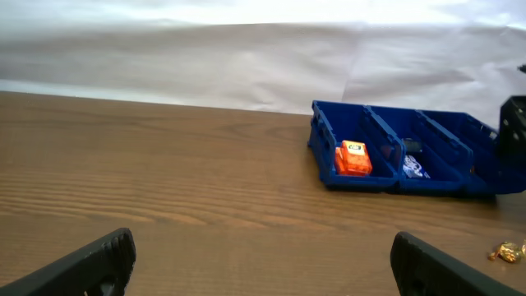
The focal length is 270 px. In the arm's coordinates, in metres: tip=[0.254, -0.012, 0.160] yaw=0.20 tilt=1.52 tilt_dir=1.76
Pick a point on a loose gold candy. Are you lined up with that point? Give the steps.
Loose gold candy: at (508, 252)
Spot straight below the gripper: below the image
Offset right in the image ~ 0.302 m
Offset up in the image ~ 0.160 m
Image right, in the arm's axes = (cos(yaw), sin(yaw)) = (cos(0.20), sin(0.20)) = (0.980, 0.199)
Image up, in the arm's axes = (-sin(yaw), cos(yaw)) = (-0.199, 0.980)
Move = offset right * image right + offset up * image up = 0.302 * (0.980, 0.199) + 0.160 * (-0.199, 0.980) = (0.264, 0.217) m
Goal = tip + move = (0.254, -0.012) + (0.264, 0.217) = (0.518, 0.205) m
Length of the move = sqrt(0.264**2 + 0.217**2) = 0.342 m
Lined up (within 0.02 m)? 0.342 >= 0.02, so no
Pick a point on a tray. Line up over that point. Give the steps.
Tray: at (323, 148)
Spot straight below the gripper: below the image
Offset right in the image ~ 0.095 m
Offset up in the image ~ 0.292 m
Image right, in the arm's axes = (cos(yaw), sin(yaw)) = (cos(0.20), sin(0.20)) = (0.980, 0.199)
Image up, in the arm's axes = (-sin(yaw), cos(yaw)) = (-0.199, 0.980)
Move = offset right * image right + offset up * image up = 0.095 * (0.980, 0.199) + 0.292 * (-0.199, 0.980) = (0.035, 0.305) m
Goal = tip + move = (0.254, -0.012) + (0.035, 0.305) = (0.289, 0.293) m
Length of the move = sqrt(0.035**2 + 0.305**2) = 0.307 m
Already lined up (within 0.02 m)? 0.307 >= 0.02, so no
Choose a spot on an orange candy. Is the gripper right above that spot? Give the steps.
Orange candy: at (353, 158)
Spot straight below the gripper: below the image
Offset right in the image ~ 0.139 m
Offset up in the image ~ 0.276 m
Image right, in the arm's axes = (cos(yaw), sin(yaw)) = (cos(0.20), sin(0.20)) = (0.980, 0.199)
Image up, in the arm's axes = (-sin(yaw), cos(yaw)) = (-0.199, 0.980)
Move = offset right * image right + offset up * image up = 0.139 * (0.980, 0.199) + 0.276 * (-0.199, 0.980) = (0.081, 0.298) m
Goal = tip + move = (0.254, -0.012) + (0.081, 0.298) = (0.335, 0.286) m
Length of the move = sqrt(0.081**2 + 0.298**2) = 0.309 m
Lined up (within 0.02 m)? 0.309 >= 0.02, so no
